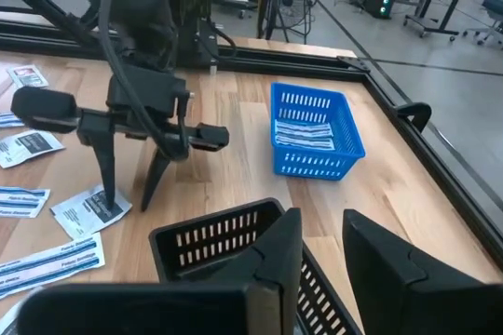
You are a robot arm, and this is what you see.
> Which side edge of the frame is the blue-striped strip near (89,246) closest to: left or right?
Left.
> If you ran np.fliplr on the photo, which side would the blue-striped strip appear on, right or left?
Right.
